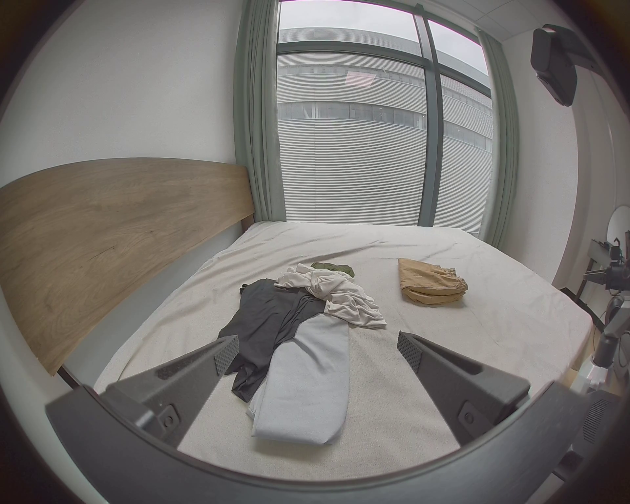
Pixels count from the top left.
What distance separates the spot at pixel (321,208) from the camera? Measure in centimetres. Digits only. 147.7
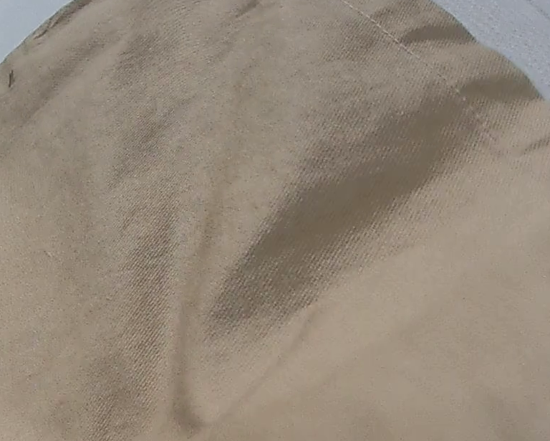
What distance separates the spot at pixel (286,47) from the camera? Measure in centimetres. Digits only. 12.4
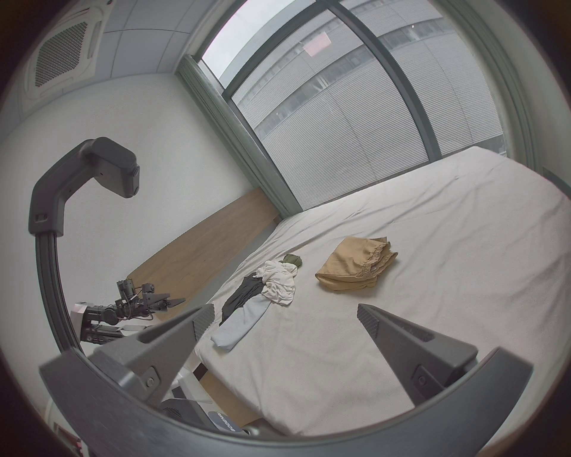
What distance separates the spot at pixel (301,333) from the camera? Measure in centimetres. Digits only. 42.2
